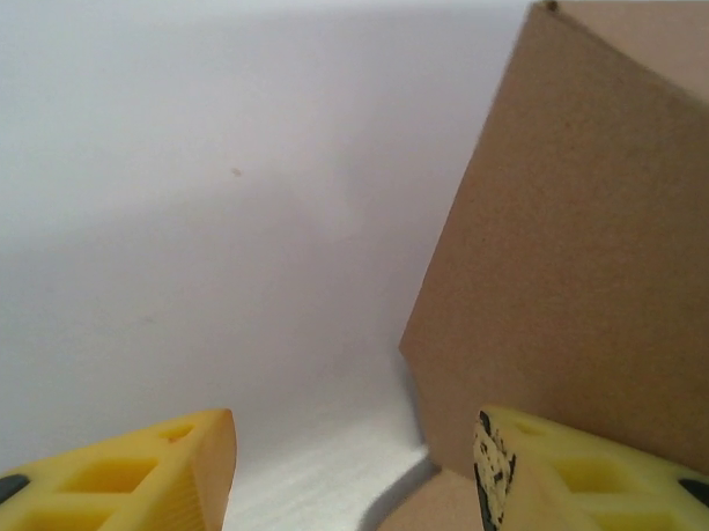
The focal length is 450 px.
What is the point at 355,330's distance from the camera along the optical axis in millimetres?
148

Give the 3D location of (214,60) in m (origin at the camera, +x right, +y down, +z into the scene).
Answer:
(-0.047, -0.068, 0.149)

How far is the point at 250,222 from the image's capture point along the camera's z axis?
0.143m

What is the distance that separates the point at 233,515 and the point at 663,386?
112 mm

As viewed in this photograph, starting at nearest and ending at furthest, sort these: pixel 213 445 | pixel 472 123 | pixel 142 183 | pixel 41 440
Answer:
pixel 213 445 < pixel 41 440 < pixel 142 183 < pixel 472 123

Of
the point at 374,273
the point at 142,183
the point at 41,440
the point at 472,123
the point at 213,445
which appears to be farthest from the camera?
the point at 472,123

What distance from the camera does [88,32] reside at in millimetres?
137

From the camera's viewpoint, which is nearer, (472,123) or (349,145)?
(349,145)

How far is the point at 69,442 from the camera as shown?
0.379ft

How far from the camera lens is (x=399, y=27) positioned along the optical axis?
0.178m

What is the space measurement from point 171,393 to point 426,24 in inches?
6.54

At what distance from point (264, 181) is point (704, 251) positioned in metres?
0.121

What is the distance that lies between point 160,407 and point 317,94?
0.373 ft

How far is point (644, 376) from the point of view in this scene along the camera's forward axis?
64mm

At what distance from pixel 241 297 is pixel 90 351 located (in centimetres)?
4.3

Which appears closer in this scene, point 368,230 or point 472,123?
point 368,230

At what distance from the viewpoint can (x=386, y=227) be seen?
0.159 meters

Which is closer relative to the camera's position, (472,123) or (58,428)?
(58,428)

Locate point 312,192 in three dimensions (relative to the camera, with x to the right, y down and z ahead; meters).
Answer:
(-0.014, -0.024, 0.152)

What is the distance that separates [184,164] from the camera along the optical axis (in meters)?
0.139

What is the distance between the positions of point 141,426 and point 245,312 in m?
0.041

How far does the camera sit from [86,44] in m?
0.136

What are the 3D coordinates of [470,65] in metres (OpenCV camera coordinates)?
(0.048, -0.083, 0.187)
